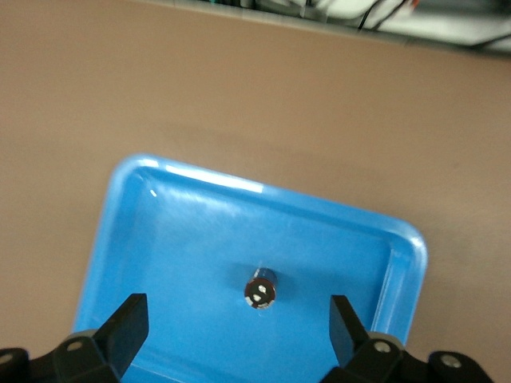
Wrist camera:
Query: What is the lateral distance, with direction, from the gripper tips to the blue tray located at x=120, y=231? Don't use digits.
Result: Left by fourteen centimetres.
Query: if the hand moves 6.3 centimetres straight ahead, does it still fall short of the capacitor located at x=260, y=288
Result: Yes.
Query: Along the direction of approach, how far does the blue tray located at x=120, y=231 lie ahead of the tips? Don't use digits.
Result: Eighteen centimetres.
